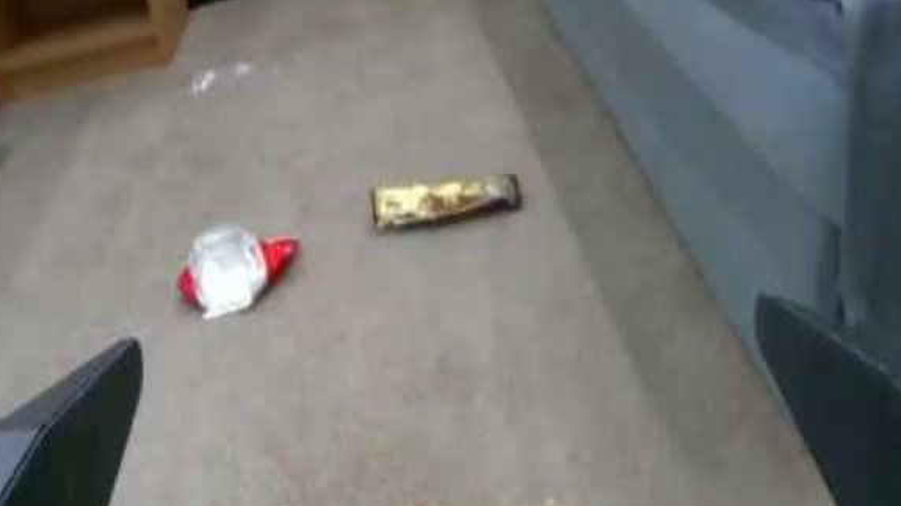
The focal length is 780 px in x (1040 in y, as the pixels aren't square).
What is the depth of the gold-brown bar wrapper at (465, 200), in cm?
105.4
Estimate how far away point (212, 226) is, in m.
1.154
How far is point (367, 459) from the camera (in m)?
0.760
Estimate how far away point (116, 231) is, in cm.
119.2
